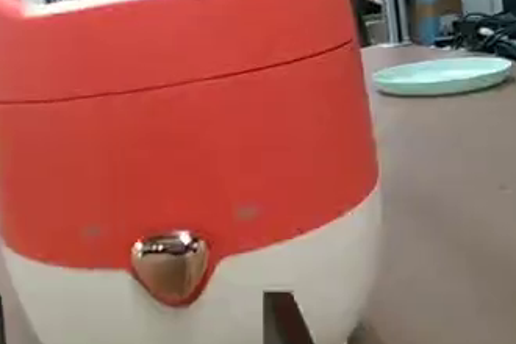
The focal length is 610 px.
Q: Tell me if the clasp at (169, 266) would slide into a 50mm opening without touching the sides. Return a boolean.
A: True
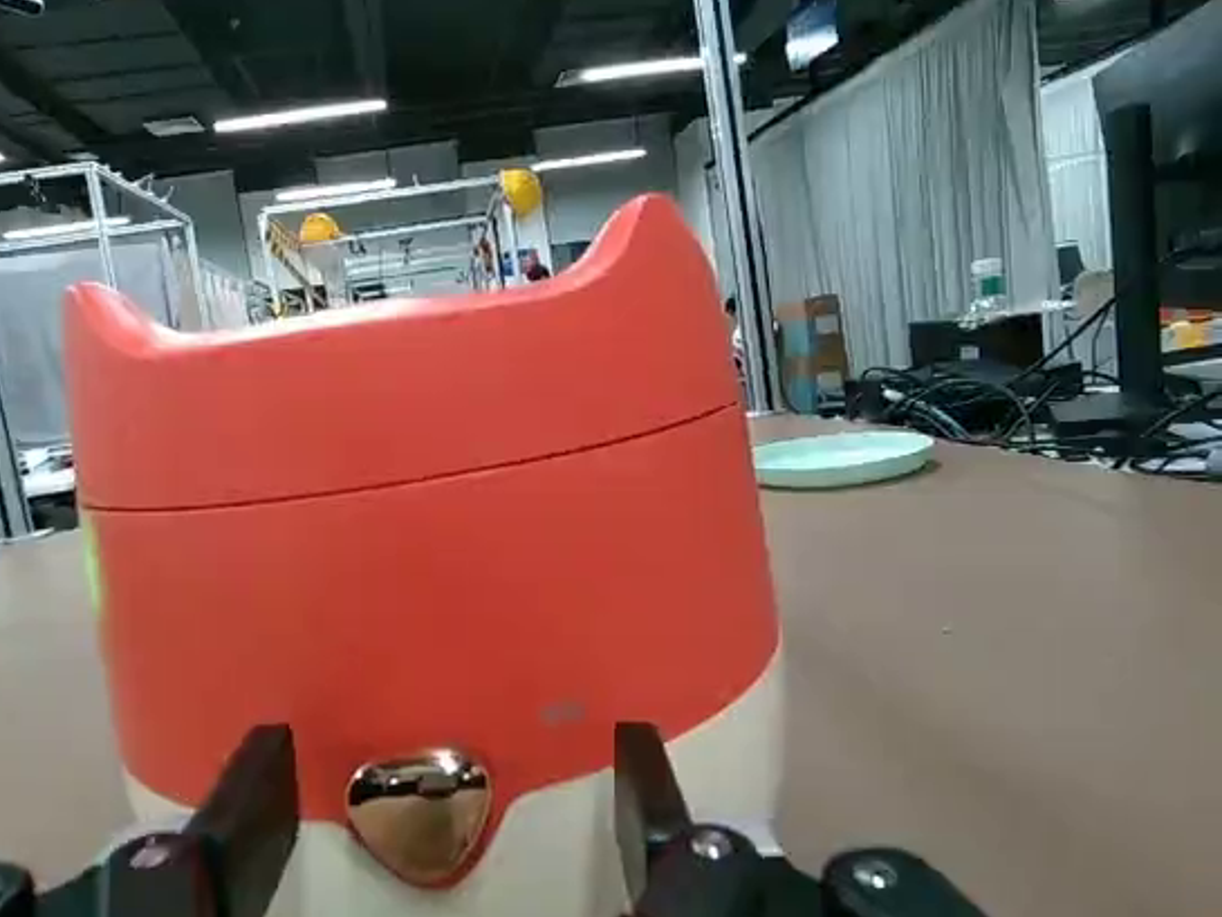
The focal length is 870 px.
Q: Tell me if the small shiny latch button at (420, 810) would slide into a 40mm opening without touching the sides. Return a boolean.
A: True
